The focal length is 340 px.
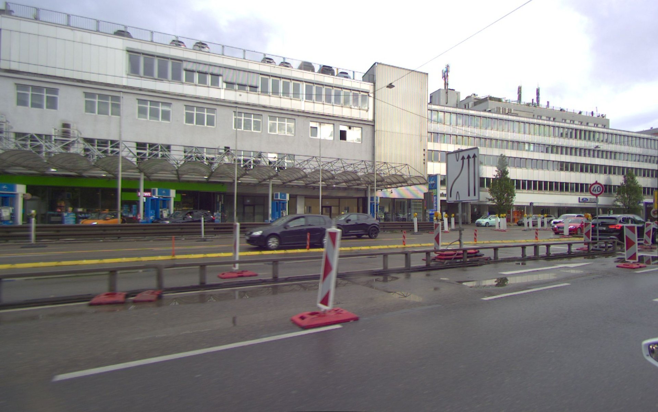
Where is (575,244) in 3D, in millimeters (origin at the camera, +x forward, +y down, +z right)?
(15759, 1619, 11394)

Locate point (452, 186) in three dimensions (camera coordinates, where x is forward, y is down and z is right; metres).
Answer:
(11.05, -0.69, 3.98)

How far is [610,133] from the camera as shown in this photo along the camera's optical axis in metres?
69.7

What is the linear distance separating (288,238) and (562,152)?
70413 mm

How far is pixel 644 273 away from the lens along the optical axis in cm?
874

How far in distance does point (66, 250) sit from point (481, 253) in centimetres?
1498

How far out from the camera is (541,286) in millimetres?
6957

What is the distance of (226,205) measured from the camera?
39.8m

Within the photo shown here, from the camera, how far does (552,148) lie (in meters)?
64.9

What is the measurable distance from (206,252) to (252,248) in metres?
2.15

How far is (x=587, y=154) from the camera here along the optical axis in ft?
223

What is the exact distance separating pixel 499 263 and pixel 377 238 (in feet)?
28.3

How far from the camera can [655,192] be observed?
93.8 feet

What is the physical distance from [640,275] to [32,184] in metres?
38.8

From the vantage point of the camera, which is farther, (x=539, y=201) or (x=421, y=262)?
(x=539, y=201)

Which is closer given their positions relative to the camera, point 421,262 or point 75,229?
point 421,262

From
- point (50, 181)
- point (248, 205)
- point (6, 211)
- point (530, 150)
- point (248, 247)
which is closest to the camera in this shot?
point (248, 247)

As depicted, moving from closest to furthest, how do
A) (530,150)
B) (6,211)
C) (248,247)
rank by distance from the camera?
(248,247) < (6,211) < (530,150)

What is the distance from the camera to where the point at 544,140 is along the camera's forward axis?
63727 mm

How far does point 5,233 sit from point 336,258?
20141 mm

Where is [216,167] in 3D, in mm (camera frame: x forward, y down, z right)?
(27439, -3233, -9366)

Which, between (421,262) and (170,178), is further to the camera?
(170,178)

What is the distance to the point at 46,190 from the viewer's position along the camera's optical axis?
2856 cm
